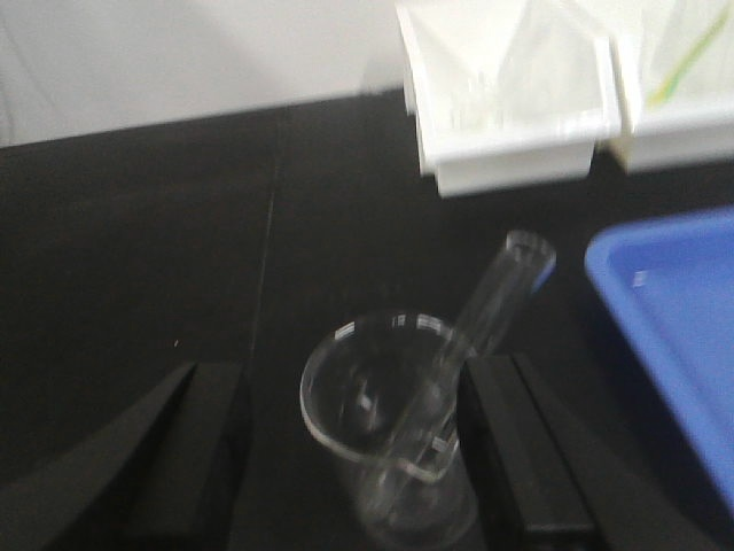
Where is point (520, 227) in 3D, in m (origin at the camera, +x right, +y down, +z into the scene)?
(0.136, -0.023, 0.450)

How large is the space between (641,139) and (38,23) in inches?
25.86

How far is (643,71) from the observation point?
0.515 metres

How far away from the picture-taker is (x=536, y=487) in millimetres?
79

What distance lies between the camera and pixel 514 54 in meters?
0.601

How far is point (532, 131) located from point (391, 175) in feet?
0.480

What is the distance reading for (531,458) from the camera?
8.5 cm

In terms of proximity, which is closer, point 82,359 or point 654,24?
point 82,359

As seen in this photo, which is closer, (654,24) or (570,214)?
(570,214)

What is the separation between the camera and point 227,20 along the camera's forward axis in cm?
65.9

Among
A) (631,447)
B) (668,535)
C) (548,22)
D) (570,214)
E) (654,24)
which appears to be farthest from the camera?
(654,24)

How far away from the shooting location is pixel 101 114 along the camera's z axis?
73.1 cm

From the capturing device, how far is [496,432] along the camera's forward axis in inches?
3.57

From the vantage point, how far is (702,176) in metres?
0.462

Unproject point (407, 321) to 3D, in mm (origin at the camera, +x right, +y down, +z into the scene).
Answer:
(27, 31, 262)

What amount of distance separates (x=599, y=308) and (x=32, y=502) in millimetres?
366

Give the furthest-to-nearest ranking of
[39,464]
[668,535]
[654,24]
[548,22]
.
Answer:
[654,24] → [548,22] → [39,464] → [668,535]

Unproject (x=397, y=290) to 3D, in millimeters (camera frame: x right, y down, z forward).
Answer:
(35, 26, 416)

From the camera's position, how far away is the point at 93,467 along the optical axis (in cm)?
7.6

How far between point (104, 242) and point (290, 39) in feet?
1.060

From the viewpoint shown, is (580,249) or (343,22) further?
(343,22)

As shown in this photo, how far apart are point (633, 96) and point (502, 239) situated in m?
0.146

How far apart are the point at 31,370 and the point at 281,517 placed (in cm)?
23.6
